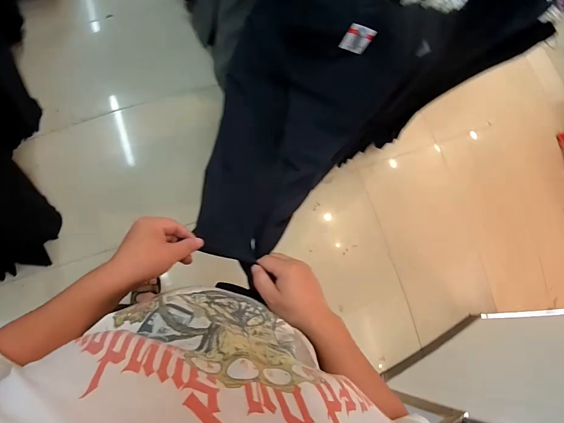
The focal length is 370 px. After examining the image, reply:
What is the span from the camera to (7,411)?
0.151 meters

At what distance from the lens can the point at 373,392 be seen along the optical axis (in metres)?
0.453

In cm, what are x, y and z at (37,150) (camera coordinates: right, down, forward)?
(-109.2, -28.1, 139.8)

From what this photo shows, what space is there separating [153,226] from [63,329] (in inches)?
7.37

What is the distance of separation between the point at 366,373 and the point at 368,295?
1.216 meters

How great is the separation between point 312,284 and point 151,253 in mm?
217

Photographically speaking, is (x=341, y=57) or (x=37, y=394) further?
(x=341, y=57)

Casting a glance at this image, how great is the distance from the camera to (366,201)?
1790 millimetres

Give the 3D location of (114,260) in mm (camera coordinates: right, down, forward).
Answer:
(-215, 64, 442)

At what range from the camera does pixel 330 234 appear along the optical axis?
5.539ft

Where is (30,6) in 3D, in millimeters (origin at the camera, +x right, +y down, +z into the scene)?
(-1432, -1239, 1563)

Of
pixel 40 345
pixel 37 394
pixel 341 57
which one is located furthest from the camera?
pixel 341 57

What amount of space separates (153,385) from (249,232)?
423 mm

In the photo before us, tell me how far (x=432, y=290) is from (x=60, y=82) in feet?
6.999

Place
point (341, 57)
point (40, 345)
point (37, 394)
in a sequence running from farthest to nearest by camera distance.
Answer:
1. point (341, 57)
2. point (40, 345)
3. point (37, 394)

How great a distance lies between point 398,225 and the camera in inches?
71.77

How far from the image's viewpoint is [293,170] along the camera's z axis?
0.816 meters

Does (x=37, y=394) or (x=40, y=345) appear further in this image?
(x=40, y=345)

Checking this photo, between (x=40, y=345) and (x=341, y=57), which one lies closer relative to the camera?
(x=40, y=345)

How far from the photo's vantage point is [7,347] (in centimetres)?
31.6

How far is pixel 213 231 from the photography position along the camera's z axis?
2.061 ft

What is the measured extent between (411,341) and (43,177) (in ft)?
6.168

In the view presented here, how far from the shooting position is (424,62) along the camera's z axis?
2.591 feet
